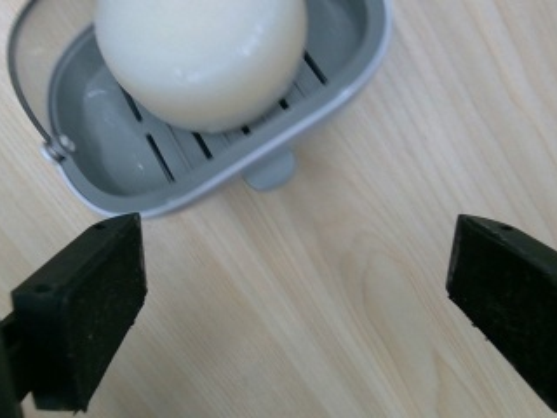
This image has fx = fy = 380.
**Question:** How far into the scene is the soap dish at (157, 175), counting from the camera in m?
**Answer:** Roughly 0.178 metres.

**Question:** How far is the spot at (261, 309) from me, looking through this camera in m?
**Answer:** Roughly 0.201 metres.

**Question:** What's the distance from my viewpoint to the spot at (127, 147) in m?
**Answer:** Roughly 0.176 metres.

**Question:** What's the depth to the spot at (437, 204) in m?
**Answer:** Roughly 0.198 metres.

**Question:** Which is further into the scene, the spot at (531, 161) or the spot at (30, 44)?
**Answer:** The spot at (531, 161).

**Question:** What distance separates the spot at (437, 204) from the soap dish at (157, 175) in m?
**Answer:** Roughly 0.142 metres.

